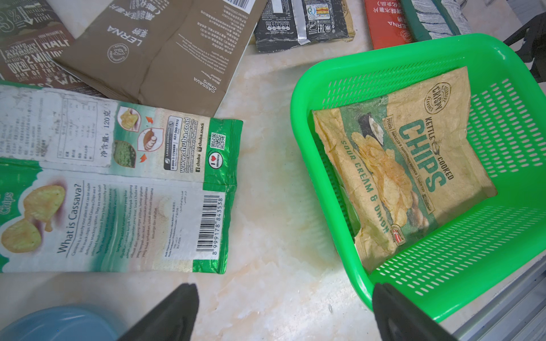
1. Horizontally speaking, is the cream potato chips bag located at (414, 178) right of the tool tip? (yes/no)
yes
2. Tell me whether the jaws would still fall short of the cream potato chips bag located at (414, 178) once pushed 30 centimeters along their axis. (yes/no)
no
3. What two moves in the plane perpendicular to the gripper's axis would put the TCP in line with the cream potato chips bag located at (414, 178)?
right by 19.9 centimeters; down by 3.8 centimeters
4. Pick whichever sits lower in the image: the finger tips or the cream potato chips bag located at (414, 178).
the finger tips
